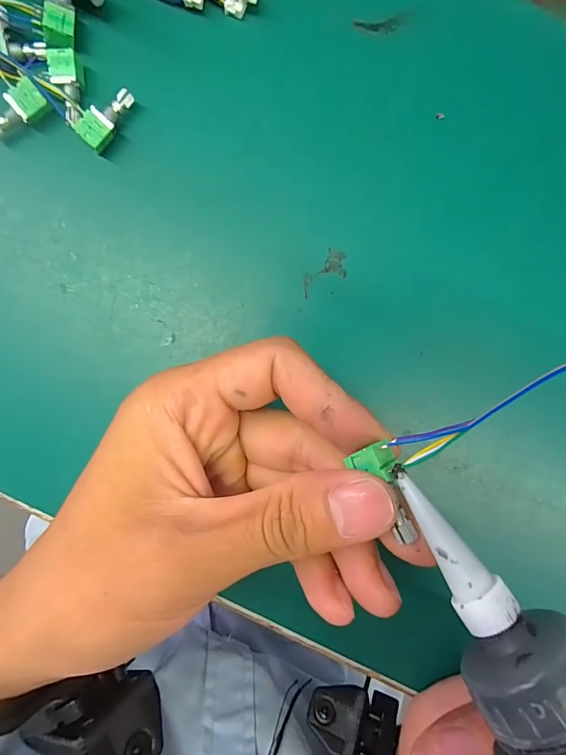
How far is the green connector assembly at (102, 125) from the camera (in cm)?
17.7
